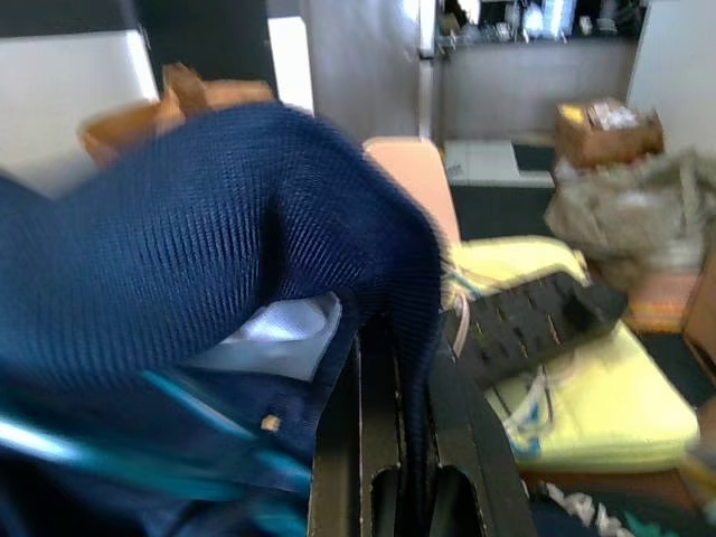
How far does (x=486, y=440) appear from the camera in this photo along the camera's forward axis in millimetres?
70

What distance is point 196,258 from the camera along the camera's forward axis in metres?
0.07

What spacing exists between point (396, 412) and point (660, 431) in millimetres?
454

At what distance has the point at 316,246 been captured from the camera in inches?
3.17

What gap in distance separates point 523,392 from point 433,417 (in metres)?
0.41

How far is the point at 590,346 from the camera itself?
1.555ft

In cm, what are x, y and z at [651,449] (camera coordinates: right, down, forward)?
(27.0, 17.2, 40.8)

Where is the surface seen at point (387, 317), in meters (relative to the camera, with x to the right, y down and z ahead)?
(0.005, 0.010, 0.080)

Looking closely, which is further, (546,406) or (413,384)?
(546,406)

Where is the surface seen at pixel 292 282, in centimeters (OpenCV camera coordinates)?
(-1.2, 0.4, 8.5)

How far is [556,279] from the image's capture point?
1.648ft

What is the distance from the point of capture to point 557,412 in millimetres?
423

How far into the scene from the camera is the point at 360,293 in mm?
84

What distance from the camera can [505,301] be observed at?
483 millimetres

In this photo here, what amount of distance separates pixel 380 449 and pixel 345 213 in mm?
38

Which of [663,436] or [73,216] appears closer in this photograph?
[73,216]

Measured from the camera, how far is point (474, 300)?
0.48 m

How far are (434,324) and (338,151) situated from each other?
33 mm

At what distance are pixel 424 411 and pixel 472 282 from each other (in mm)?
512
